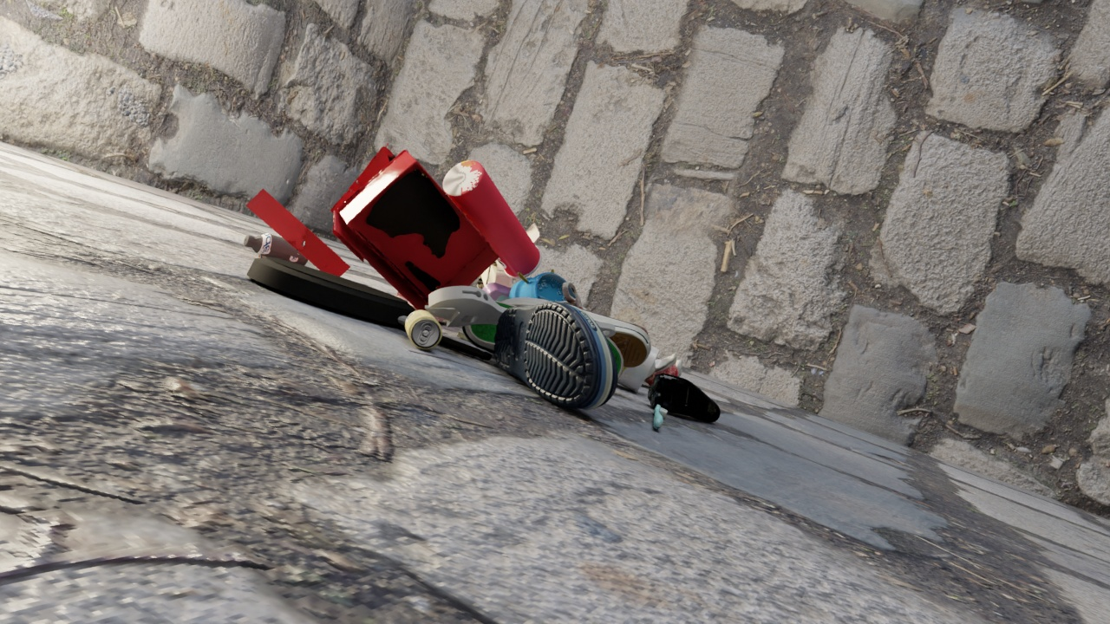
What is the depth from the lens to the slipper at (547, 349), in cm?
90.3
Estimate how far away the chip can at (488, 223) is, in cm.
124.4
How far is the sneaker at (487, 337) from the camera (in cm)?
112.0
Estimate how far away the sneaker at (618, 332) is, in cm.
118.4
